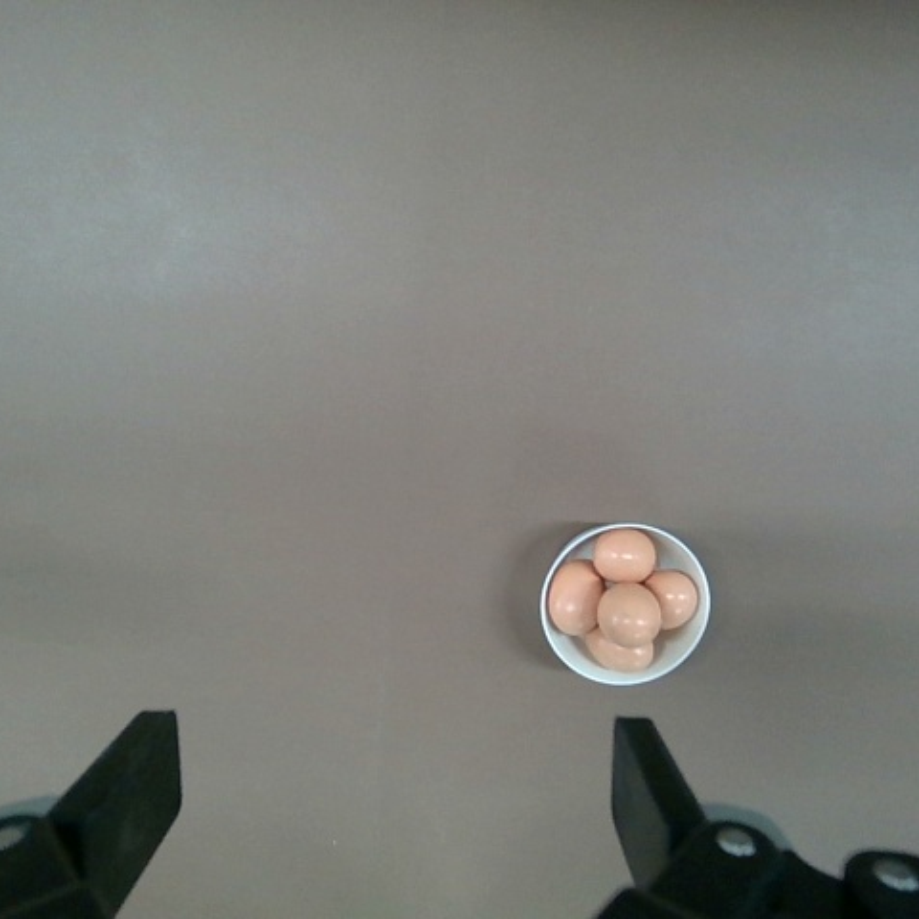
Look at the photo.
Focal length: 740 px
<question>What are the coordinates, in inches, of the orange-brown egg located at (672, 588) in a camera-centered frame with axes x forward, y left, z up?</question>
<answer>20.2, -6.1, -3.4</answer>
